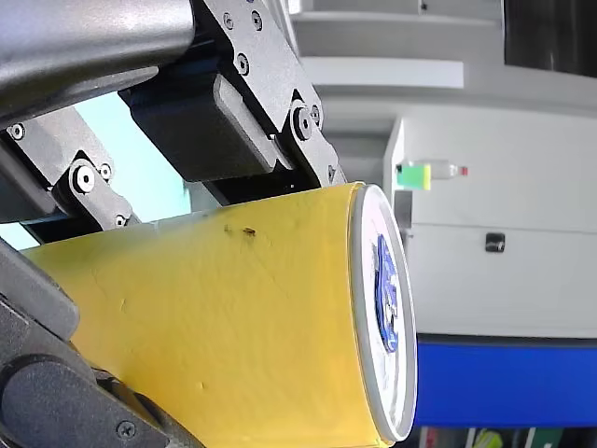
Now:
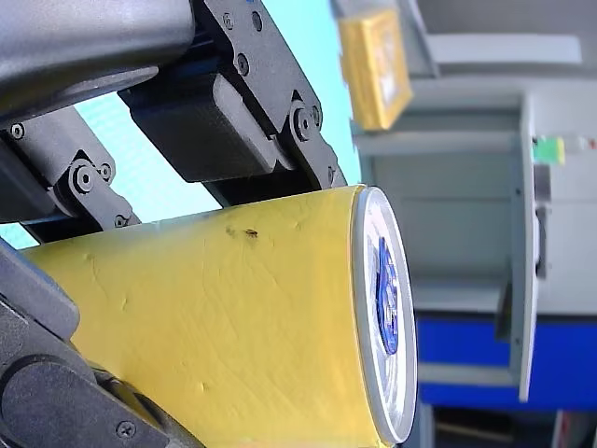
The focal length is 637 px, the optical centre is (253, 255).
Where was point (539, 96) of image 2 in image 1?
[411, 121]
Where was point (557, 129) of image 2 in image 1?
[426, 155]
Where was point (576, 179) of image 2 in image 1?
[445, 204]
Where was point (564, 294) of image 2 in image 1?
[427, 317]
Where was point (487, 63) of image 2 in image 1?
[360, 86]
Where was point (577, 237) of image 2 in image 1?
[443, 261]
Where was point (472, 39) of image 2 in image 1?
[347, 61]
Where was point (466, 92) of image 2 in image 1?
[335, 114]
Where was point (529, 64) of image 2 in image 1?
[405, 88]
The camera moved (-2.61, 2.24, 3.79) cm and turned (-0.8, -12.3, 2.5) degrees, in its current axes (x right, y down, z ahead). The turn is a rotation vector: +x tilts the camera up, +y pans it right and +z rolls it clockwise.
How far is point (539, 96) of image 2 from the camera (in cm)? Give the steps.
In image 1: (411, 121)
Lens distortion: too large to triangulate
Depth by eye ≈ 215.0 cm
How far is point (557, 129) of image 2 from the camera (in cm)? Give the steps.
In image 1: (426, 155)
Lens distortion: too large to triangulate
Depth by eye ≈ 216.2 cm
